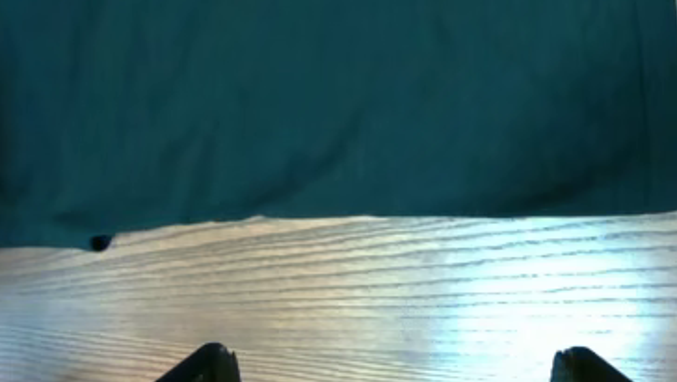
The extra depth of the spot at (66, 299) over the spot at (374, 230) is 5.1 in.
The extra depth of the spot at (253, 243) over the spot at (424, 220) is 2.2 in.
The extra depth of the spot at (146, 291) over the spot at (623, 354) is 5.2 in.
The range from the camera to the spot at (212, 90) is 15.1 in.
